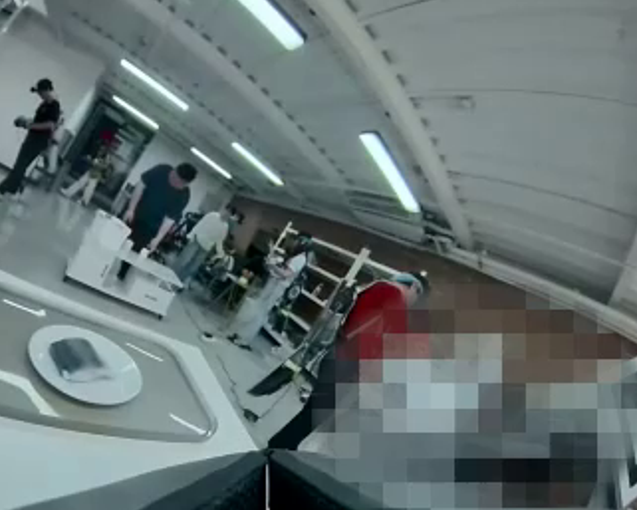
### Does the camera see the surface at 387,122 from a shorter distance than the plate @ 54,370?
No.

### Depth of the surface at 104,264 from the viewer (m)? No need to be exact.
Around 2.11 m.

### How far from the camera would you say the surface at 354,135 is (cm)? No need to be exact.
Around 364 cm.

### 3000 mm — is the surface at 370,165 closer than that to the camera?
No.

